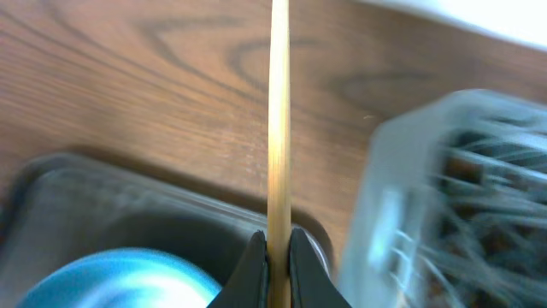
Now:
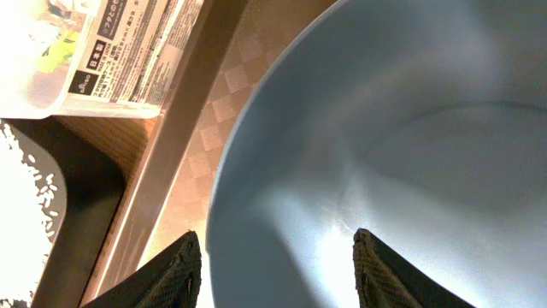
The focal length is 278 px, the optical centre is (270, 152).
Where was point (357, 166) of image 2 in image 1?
out of view
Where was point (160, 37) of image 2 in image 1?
out of view
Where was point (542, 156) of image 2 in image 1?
out of view
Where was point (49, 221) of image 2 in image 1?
out of view
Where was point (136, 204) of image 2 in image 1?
out of view
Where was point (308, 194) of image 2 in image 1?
out of view
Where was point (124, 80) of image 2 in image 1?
out of view
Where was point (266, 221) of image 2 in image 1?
out of view
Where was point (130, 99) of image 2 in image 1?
out of view
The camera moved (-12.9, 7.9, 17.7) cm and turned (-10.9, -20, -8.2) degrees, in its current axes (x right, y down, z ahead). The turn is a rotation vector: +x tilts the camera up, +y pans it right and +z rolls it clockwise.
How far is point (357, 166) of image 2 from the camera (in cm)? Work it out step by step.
Same point in image 1: out of view, so can't triangulate
Estimated depth ≈ 12.6 cm
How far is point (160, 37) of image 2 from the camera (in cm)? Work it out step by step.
Same point in image 1: out of view, so can't triangulate
Estimated depth ≈ 13.2 cm
